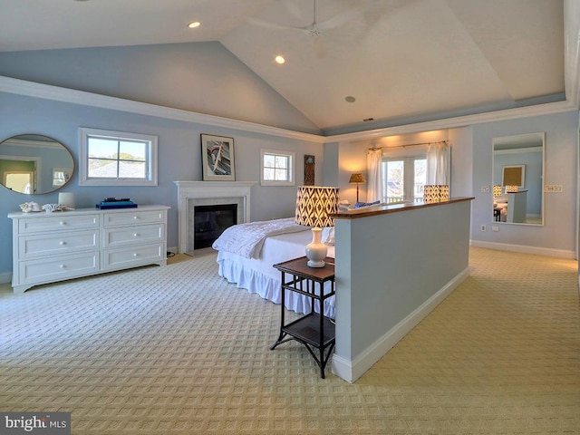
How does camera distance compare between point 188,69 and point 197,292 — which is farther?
point 188,69

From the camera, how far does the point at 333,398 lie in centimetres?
170

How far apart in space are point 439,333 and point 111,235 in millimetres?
3944

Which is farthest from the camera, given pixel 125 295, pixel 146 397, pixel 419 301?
pixel 125 295

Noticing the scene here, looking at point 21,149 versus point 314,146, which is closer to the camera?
point 21,149

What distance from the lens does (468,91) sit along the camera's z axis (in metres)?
5.32

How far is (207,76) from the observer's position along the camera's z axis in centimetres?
553

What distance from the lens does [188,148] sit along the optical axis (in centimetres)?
533

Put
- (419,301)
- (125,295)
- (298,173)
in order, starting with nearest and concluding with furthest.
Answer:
(419,301)
(125,295)
(298,173)

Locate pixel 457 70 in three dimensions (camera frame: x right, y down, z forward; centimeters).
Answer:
(274, -241, 489)

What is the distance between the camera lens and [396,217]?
226 cm

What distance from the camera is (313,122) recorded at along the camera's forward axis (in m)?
7.68

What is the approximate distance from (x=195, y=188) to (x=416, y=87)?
14.6 feet

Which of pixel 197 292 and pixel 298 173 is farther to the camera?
pixel 298 173

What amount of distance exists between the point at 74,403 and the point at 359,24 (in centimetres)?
533

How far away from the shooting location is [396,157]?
7.36 metres

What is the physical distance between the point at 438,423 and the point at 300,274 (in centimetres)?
109

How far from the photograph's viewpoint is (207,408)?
64.1 inches

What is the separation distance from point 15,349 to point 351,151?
7.19 meters

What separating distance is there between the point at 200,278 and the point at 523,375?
335 centimetres

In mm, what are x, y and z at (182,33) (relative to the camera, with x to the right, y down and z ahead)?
(-1673, -2860, 4645)

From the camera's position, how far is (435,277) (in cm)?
300

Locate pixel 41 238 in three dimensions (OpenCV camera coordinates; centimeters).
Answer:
(-284, 24, 341)
